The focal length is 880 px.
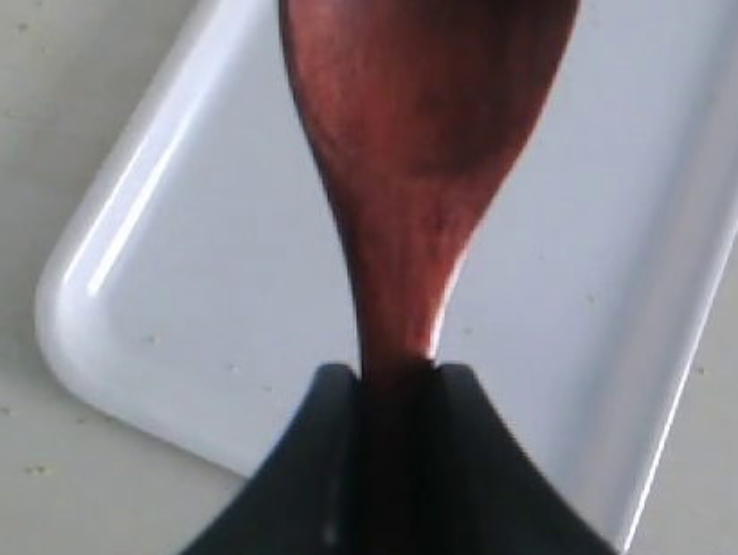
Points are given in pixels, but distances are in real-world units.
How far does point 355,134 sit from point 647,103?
0.790 feet

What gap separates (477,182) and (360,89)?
0.018 metres

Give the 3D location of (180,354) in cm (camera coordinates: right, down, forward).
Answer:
(-5.6, 2.3, 27.2)

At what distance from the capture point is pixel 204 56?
279mm

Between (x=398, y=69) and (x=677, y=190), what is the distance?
0.237 metres

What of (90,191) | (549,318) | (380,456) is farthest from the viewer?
(549,318)

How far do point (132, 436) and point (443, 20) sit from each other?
19.8 centimetres

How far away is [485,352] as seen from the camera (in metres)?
0.293

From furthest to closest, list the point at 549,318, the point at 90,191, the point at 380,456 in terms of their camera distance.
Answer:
1. the point at 549,318
2. the point at 90,191
3. the point at 380,456

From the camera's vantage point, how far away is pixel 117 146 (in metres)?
0.271

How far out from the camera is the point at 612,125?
0.313 meters

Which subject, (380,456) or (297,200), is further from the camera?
(297,200)

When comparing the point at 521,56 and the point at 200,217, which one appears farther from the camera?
the point at 200,217

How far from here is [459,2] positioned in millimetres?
104

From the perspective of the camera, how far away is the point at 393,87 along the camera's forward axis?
10.4 cm

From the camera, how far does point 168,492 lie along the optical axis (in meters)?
0.269

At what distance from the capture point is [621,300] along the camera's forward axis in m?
0.306

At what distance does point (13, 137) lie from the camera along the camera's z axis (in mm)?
269

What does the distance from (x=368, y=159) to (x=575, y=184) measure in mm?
216

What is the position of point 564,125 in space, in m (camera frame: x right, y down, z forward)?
(0.069, -0.054, 0.308)

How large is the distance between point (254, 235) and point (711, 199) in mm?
164

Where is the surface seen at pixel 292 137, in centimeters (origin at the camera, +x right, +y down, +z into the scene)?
(-2.5, -4.5, 28.6)

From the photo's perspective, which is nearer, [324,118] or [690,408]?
[324,118]
